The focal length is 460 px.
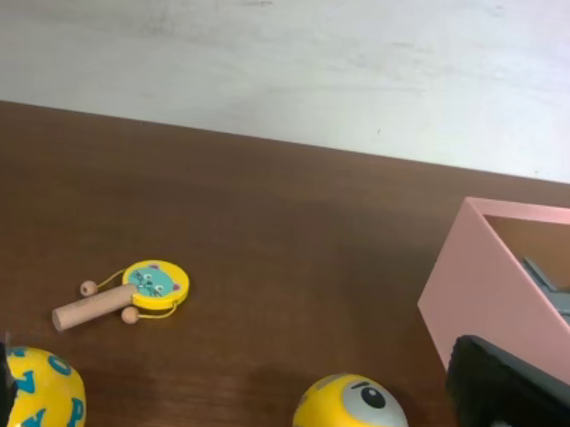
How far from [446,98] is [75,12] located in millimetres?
480

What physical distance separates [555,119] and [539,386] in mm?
643

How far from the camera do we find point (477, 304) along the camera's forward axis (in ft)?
1.02

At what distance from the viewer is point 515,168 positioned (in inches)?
25.92

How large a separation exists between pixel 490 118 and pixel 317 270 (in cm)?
36.3

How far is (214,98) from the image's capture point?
23.56 inches

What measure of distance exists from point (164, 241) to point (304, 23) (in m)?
0.32

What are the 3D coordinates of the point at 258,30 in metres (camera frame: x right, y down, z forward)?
(-0.034, -0.224, 0.555)

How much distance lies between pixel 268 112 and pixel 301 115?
0.04 metres

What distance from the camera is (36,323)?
296 millimetres

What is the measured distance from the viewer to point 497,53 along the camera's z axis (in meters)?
0.58

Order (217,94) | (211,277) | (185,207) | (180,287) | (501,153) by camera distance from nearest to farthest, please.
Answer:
(180,287)
(211,277)
(185,207)
(217,94)
(501,153)

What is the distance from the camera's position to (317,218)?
1.569ft

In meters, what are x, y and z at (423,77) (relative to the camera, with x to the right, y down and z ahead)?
(0.172, -0.171, 0.590)

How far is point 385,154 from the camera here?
2.118 feet

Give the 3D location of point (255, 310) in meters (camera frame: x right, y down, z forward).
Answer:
(-0.023, 0.073, 0.350)

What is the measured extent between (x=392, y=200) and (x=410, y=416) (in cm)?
28.4

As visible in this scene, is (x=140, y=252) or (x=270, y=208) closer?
(x=140, y=252)

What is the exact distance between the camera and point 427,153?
0.65 metres

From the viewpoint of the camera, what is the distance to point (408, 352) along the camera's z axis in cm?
34.3

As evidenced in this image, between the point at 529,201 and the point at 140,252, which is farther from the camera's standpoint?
the point at 529,201

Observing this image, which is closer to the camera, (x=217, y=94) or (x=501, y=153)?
(x=217, y=94)

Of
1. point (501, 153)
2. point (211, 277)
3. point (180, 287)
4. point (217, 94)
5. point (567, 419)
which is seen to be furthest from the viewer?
point (501, 153)
